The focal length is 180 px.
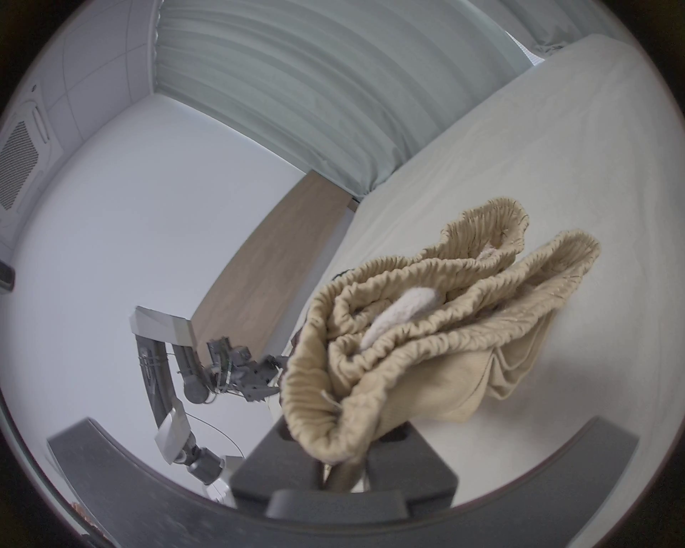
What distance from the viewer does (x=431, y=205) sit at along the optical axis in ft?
1.551

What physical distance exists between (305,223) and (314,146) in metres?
0.593

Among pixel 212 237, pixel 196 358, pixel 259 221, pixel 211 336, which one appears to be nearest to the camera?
pixel 196 358

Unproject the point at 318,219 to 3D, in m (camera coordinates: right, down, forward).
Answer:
(-0.158, -0.374, 1.216)

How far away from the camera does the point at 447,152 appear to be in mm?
575

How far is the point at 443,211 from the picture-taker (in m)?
0.410

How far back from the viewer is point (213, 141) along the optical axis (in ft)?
3.413

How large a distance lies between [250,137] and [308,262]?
3.710ft

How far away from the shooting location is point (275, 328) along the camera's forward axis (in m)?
0.916

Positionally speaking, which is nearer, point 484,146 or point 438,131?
point 484,146

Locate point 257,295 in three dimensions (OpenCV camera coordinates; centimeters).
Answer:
(-44.6, 10.9, 92.5)

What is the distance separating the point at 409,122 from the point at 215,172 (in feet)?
4.172

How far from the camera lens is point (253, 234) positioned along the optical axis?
39.79 inches

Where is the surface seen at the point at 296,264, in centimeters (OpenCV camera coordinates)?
(-26.4, -6.1, 106.6)

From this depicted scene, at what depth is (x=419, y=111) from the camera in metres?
0.750

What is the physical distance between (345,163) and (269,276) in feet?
3.073

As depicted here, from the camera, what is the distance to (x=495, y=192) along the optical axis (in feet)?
0.913

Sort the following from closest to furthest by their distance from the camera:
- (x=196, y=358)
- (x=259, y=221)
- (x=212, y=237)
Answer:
(x=196, y=358) < (x=212, y=237) < (x=259, y=221)

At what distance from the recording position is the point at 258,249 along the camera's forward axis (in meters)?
0.998

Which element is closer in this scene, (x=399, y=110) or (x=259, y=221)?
(x=399, y=110)

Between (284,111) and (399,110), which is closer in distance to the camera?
(399,110)

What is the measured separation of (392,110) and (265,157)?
966 mm

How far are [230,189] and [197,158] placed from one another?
0.401 meters
